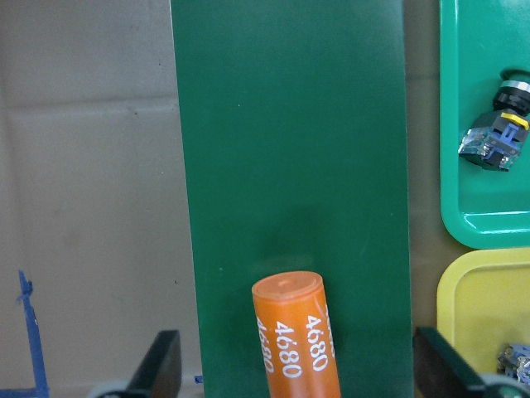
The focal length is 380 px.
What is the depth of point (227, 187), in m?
0.25
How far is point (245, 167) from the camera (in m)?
0.25
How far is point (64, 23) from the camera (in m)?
0.31
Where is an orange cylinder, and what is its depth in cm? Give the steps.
Pixel: (290, 298)
Opposite edges: (260, 343), (330, 332)
Size in pixels = √((330 - 260)² + (343 - 332)²) = 71 px
Real size ≈ 4.1 cm
Distance = focal length × real size / size in pixels = 380 × 4.1 / 71 = 21.9 cm
